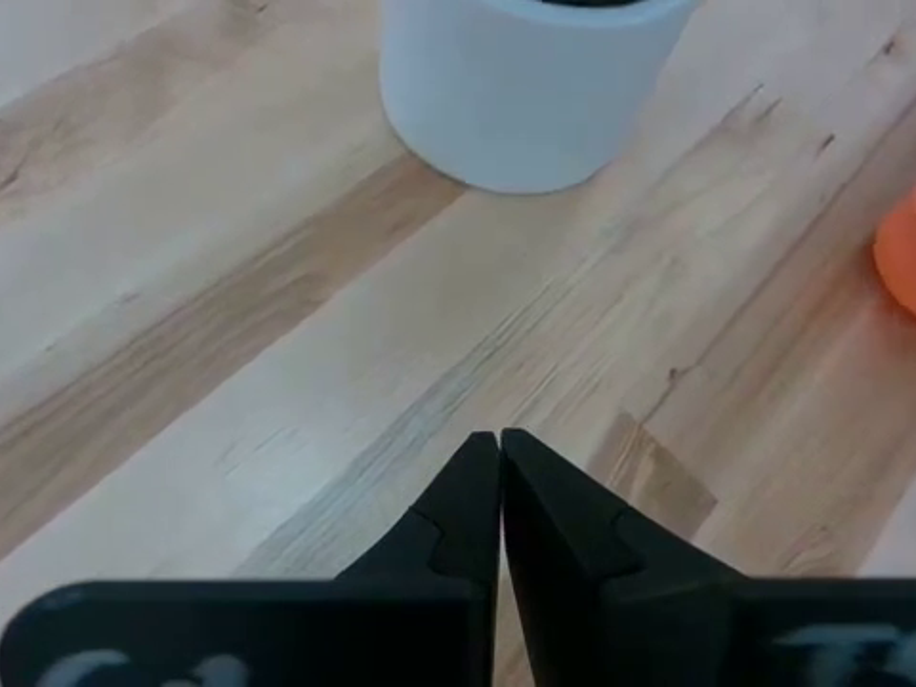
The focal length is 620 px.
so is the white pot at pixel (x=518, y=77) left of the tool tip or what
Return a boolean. False
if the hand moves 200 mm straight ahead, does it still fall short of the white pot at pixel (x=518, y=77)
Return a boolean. False
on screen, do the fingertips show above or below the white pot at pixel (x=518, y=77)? The fingertips appear below the white pot at pixel (x=518, y=77) in the frame.
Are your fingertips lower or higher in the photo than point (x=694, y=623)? In the photo, the fingertips appear higher than point (x=694, y=623).
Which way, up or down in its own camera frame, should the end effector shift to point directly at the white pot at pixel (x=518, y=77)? Up, toward the white pot at pixel (x=518, y=77).
